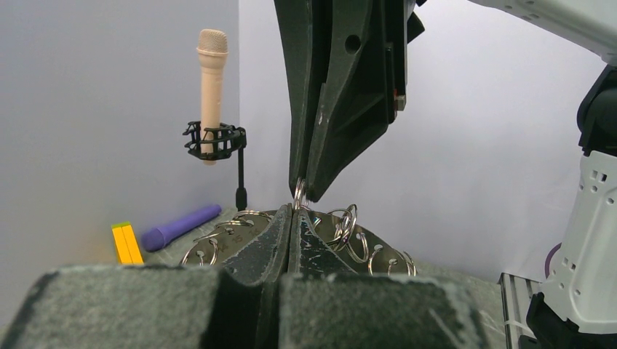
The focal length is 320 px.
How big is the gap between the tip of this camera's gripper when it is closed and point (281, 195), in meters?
0.75

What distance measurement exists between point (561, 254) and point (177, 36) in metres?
0.75

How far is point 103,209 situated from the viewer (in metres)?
0.60

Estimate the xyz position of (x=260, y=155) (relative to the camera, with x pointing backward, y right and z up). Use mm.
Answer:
(-893, -133, 58)

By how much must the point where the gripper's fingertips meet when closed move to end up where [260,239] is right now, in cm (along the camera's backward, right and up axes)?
(4.8, -0.9, -0.3)

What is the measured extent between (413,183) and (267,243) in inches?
26.25

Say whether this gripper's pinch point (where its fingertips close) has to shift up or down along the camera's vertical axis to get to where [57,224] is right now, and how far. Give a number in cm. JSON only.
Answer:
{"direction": "down", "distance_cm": 6.4}

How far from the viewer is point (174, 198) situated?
0.74 meters

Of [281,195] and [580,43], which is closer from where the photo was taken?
[580,43]

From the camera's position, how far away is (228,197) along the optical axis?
0.92 meters

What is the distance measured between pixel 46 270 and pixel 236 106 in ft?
1.81

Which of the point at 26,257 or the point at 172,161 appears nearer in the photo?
the point at 26,257

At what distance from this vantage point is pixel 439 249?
727 mm

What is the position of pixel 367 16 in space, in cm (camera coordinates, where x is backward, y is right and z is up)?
(-15.2, 2.9, 7.8)

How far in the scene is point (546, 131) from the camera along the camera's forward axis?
575 mm

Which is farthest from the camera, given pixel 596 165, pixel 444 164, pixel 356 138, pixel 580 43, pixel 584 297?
pixel 444 164

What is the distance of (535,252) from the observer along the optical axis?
0.64 metres

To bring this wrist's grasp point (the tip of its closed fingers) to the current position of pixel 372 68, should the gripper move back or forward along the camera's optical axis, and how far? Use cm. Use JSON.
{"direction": "forward", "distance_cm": 2.8}

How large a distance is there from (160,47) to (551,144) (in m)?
0.78

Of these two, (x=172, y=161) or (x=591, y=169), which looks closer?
(x=591, y=169)

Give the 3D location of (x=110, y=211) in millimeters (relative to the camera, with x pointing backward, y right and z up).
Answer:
(-609, -386, -69)

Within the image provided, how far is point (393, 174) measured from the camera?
2.392 ft

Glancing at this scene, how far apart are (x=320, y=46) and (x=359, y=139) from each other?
58mm

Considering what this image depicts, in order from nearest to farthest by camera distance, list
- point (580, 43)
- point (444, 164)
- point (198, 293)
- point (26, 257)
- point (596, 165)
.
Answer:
point (198, 293) → point (580, 43) → point (596, 165) → point (26, 257) → point (444, 164)

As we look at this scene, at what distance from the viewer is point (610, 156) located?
0.972 feet

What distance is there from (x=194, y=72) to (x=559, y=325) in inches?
30.61

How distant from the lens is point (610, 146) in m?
0.31
